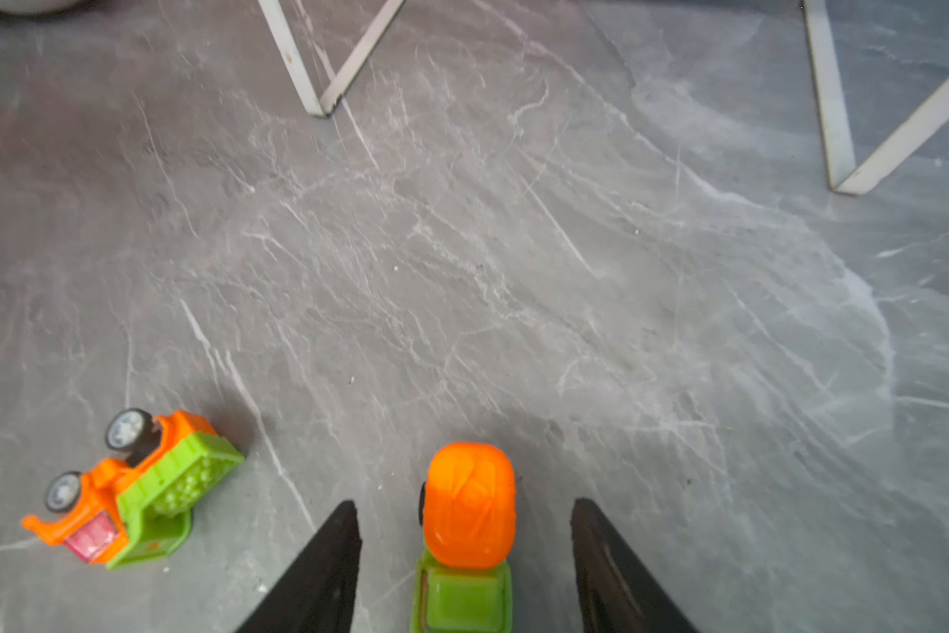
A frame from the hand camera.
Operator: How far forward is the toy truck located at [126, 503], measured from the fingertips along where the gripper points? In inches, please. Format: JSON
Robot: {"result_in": 0.6}
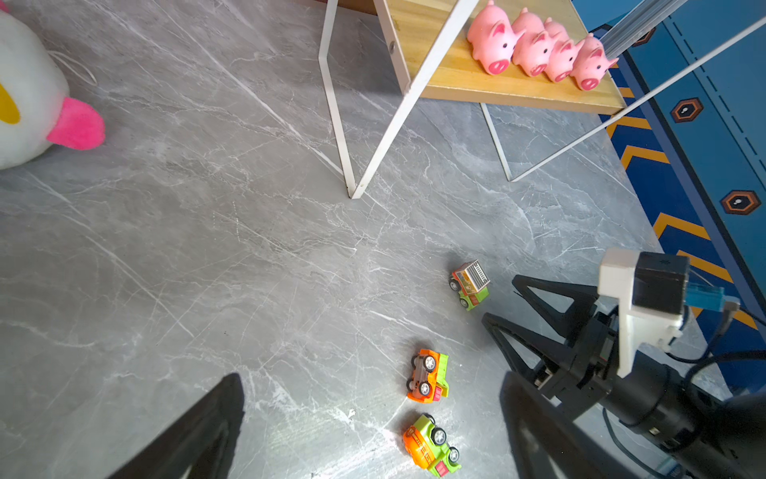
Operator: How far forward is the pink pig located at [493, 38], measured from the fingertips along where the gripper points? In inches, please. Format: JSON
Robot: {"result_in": 7.2}
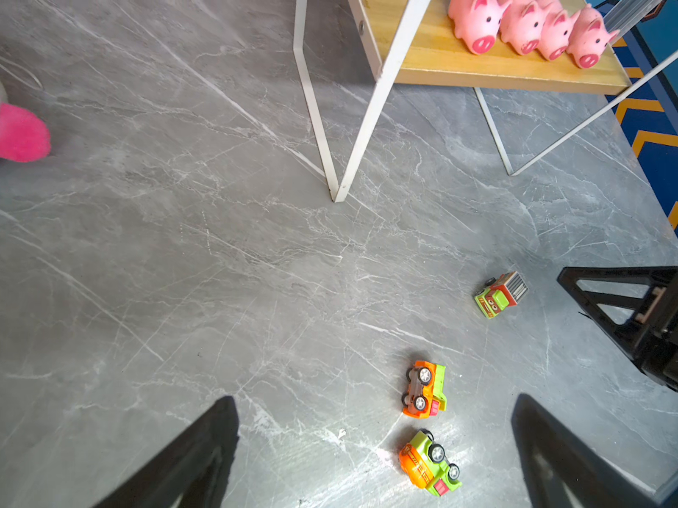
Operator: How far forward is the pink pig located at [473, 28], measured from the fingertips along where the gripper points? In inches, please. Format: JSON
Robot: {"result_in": 7.0}
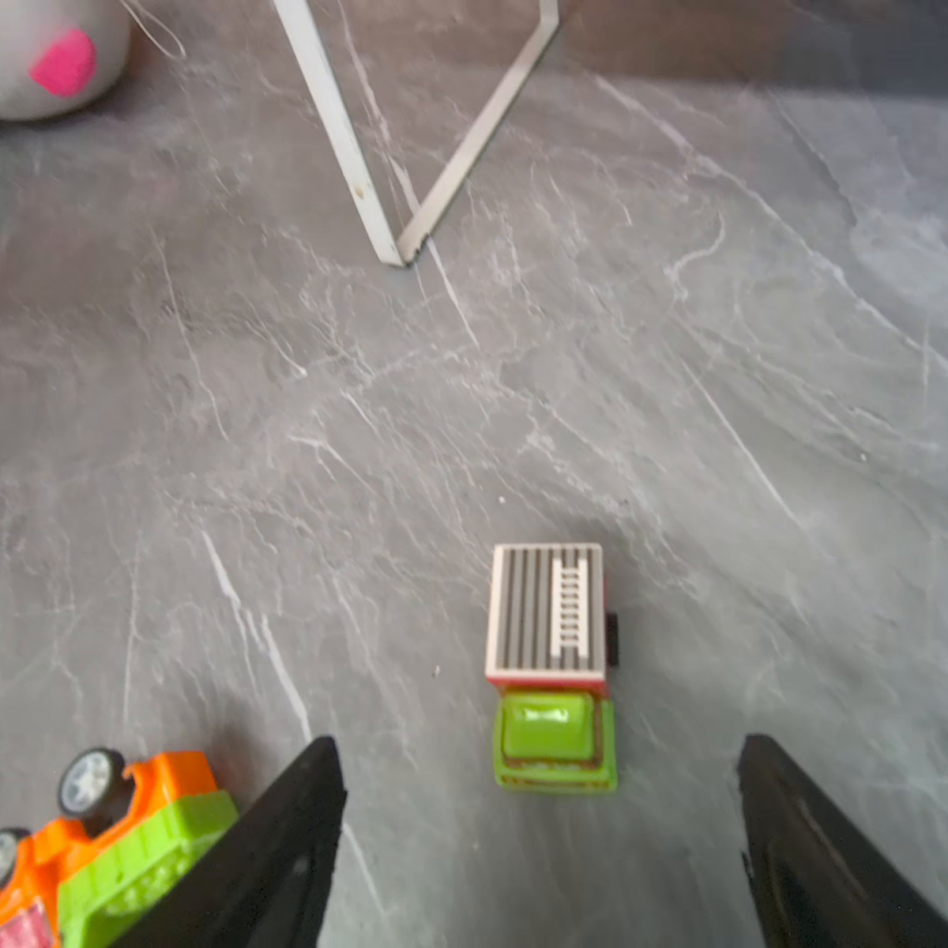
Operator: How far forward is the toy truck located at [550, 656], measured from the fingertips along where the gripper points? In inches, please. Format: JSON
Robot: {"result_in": 0.9}
